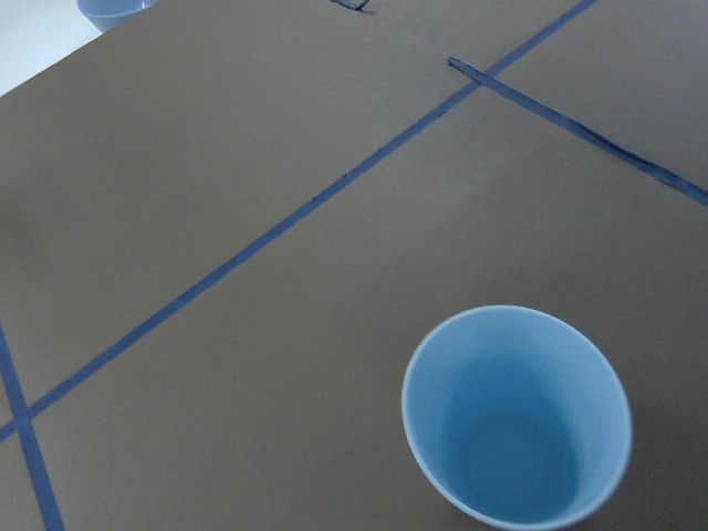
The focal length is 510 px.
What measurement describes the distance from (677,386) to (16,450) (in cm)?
37.7

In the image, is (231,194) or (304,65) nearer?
(231,194)

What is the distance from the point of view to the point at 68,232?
1.364 feet

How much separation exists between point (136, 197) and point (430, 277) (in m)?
0.26

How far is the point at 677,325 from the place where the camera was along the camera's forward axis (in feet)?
0.87

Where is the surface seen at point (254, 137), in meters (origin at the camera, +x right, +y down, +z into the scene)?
(-0.083, -0.108, 0.426)

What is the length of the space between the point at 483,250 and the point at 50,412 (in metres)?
0.29

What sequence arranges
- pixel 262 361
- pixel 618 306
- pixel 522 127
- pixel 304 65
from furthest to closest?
1. pixel 304 65
2. pixel 522 127
3. pixel 262 361
4. pixel 618 306

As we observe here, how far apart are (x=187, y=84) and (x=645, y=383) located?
17.70 inches

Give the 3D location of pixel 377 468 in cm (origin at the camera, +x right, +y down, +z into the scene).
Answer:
(1.2, 10.2, 26.2)

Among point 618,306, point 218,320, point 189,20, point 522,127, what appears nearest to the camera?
point 618,306

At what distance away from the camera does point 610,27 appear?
40.0cm

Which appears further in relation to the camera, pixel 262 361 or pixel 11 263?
pixel 11 263

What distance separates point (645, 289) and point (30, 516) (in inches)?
14.46

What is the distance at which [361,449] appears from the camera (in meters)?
0.27

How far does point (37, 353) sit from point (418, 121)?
320 mm

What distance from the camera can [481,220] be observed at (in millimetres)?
329

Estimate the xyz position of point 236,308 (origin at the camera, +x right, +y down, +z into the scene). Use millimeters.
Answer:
(-77, 26, 337)

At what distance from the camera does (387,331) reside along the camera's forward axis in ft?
0.99

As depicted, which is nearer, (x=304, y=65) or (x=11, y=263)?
(x=11, y=263)

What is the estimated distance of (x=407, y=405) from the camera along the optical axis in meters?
0.20

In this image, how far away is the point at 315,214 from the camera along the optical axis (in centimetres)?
36.5

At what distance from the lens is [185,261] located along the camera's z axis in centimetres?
36.9
